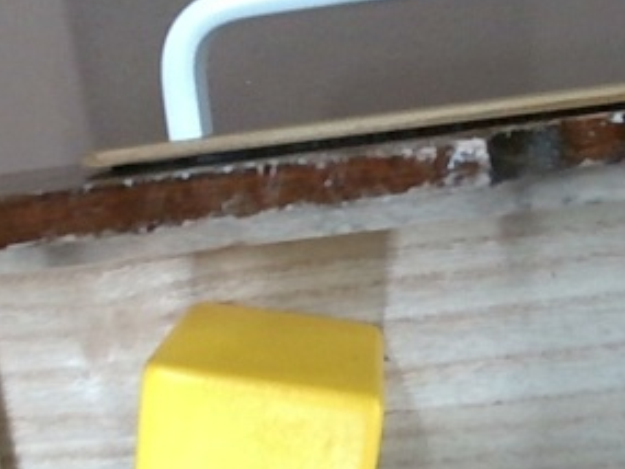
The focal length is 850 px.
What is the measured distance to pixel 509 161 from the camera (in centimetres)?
14.6

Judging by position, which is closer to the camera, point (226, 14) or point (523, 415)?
point (226, 14)

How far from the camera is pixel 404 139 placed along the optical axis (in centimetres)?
14.8

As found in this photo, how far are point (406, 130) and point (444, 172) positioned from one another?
25 millimetres

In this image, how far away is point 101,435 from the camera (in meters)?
0.23

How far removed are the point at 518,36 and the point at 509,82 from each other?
17 millimetres

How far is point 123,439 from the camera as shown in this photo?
0.23m

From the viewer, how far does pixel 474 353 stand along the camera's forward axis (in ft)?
0.71

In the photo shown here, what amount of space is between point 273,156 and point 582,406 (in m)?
0.11

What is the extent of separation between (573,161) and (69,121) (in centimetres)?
22.4

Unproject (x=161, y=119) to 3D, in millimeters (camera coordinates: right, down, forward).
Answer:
(-57, -44, 321)

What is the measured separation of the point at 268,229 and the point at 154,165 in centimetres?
3.0

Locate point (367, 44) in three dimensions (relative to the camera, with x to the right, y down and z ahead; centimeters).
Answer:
(2.0, -7.0, 31.1)

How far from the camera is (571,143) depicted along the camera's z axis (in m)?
0.15

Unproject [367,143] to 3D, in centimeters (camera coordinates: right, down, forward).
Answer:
(1.0, -1.7, 15.5)

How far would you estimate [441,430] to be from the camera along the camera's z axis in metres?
0.22

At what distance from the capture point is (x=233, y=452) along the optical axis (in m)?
0.17

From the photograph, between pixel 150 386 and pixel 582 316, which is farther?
pixel 582 316

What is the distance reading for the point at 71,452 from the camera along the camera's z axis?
0.23 meters

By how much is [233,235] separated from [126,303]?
3.21 inches
